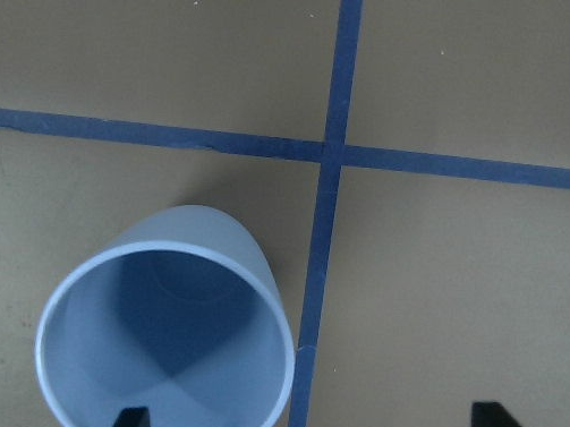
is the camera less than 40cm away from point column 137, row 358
yes
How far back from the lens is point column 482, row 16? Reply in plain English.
The estimated depth of point column 482, row 16 from the camera is 23.9cm.
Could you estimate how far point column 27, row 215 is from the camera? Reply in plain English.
As far as I can tell, point column 27, row 215 is 24.8cm from the camera.
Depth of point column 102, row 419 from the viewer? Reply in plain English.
Point column 102, row 419 is at a depth of 17.4cm.
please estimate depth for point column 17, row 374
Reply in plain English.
The range from the camera to point column 17, row 374 is 26.7cm.
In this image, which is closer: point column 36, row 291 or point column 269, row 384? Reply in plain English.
In this photo, of point column 36, row 291 and point column 269, row 384, the one closer to the camera is point column 269, row 384.
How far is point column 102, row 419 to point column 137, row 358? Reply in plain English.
Measured in 3D, the distance from point column 102, row 419 to point column 137, row 358 is 4.2cm.
